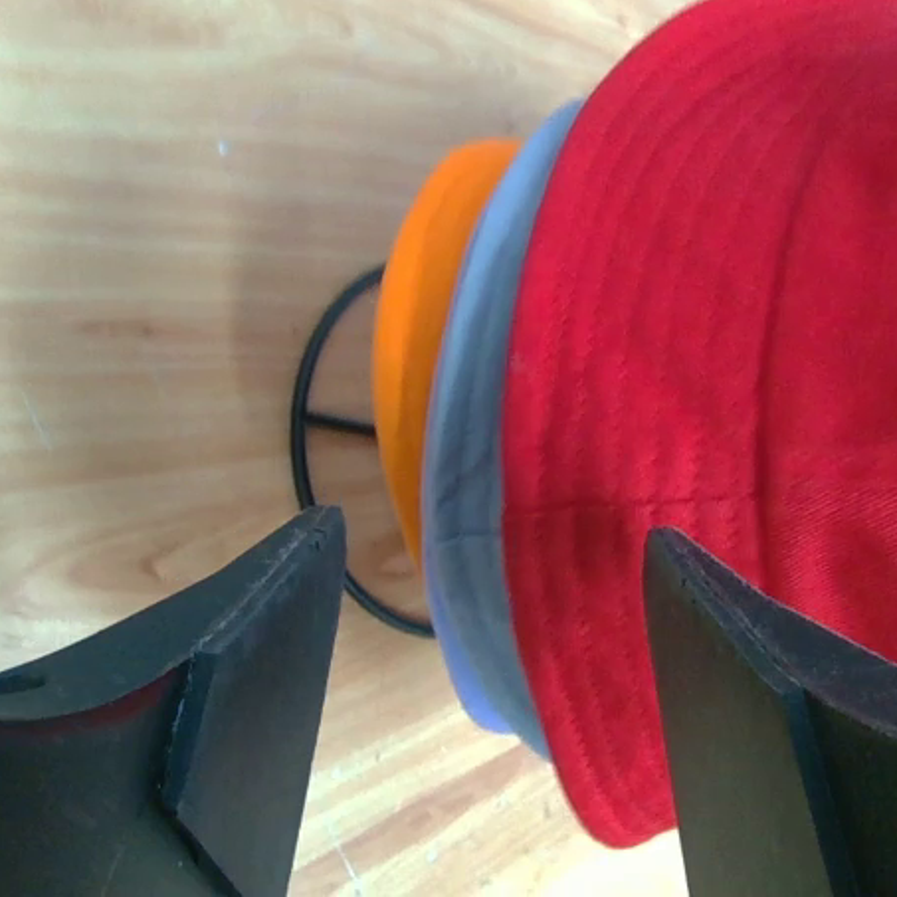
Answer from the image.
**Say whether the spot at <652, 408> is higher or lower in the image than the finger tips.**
Higher.

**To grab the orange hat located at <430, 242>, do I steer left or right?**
Left.

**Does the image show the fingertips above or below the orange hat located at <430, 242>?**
Below.

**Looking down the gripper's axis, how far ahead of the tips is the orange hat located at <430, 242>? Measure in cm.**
Around 7.3 cm.

